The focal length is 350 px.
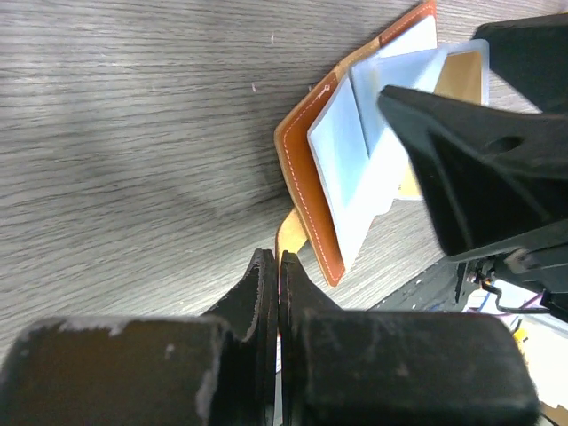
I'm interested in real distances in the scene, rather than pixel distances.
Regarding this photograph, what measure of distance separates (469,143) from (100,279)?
0.445 ft

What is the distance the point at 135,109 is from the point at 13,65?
3.5 centimetres

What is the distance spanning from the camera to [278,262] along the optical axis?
0.414 feet

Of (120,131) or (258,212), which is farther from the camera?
(258,212)

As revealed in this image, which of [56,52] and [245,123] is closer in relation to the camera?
[56,52]

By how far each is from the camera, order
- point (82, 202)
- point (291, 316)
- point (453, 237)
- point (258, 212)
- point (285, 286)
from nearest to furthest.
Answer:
point (291, 316)
point (285, 286)
point (82, 202)
point (453, 237)
point (258, 212)

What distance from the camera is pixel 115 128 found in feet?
0.393

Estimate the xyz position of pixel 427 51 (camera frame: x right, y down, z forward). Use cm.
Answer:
(6.7, -7.7, 16.3)

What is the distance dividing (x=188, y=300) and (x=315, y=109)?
0.106 m

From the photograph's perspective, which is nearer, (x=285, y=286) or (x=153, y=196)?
(x=285, y=286)

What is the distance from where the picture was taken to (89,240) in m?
0.125

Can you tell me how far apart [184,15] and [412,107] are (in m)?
0.090

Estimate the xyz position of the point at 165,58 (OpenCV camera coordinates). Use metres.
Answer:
(-0.043, -0.056, 0.124)

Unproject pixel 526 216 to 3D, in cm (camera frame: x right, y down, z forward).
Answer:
(7.1, 0.1, 10.1)

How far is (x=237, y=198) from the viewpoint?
0.163 meters

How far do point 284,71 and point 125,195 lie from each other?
8.9cm

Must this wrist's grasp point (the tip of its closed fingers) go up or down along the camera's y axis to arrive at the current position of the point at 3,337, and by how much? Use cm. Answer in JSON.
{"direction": "down", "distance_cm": 2.3}

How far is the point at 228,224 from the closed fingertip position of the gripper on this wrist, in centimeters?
3.1

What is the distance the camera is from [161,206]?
0.139m

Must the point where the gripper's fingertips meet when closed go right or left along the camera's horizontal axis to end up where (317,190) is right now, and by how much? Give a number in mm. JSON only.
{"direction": "right", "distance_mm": 19}

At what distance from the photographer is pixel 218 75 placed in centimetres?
13.9

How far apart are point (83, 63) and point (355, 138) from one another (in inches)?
4.72

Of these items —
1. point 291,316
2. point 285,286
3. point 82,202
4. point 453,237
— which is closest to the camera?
point 291,316

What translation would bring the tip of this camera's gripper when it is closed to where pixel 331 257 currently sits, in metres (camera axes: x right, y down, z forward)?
(0.029, 0.005, 0.041)

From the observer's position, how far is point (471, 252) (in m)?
0.125

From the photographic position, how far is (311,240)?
17.8cm

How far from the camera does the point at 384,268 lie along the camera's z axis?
28.3cm
